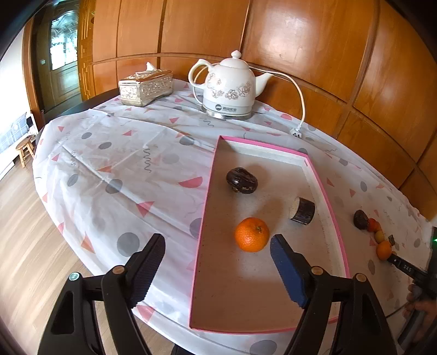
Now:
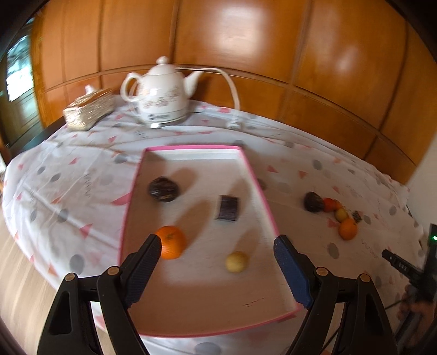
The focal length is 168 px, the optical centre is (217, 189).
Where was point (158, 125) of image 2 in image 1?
[221, 116]
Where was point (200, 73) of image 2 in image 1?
[270, 75]
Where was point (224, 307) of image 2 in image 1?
[291, 305]
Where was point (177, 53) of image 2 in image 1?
[247, 51]
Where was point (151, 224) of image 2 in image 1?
[227, 213]
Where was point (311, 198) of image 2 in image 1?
[360, 216]
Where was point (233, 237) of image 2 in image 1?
[302, 239]
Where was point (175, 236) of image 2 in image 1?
[263, 229]
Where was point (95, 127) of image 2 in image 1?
[151, 105]
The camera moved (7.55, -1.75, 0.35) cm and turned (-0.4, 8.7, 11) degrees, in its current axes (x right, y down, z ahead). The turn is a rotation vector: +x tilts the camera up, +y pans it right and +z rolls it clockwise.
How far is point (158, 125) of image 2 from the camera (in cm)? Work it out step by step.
Same point in image 1: (221, 116)
Lens distortion: too large to triangulate
Depth ≈ 41.6 cm
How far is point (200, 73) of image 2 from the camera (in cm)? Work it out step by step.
Same point in image 1: (270, 75)
Lens distortion: too large to triangulate
Depth ≈ 37.7 cm
